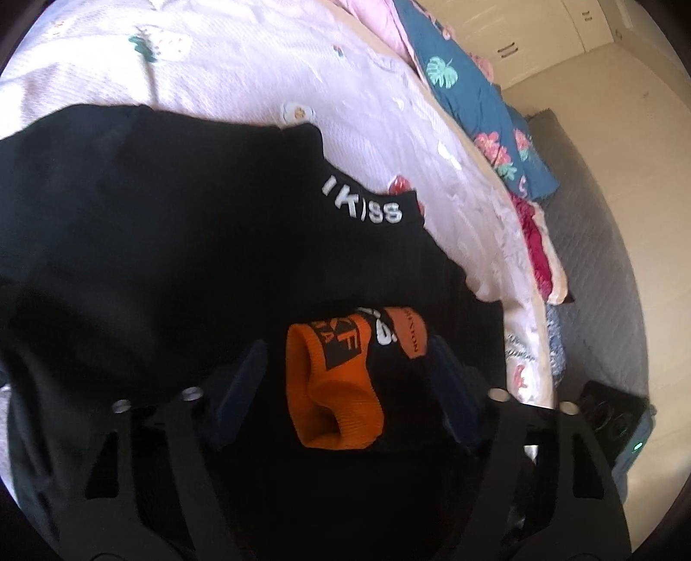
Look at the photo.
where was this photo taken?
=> it looks like a bedroom, with clothes laid out on a bed.
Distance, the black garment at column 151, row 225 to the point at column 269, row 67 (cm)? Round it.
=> 21
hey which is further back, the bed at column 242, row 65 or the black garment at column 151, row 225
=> bed
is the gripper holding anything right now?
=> no, it looks open and empty
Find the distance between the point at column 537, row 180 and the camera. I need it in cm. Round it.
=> 103
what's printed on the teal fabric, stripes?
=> no, flowers and leaves
